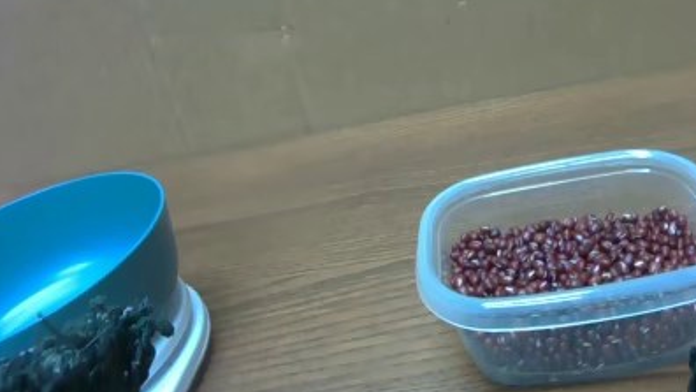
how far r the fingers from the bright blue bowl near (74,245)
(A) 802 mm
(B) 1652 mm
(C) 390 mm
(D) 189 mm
(C)
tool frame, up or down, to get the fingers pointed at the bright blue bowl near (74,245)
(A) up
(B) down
(B)
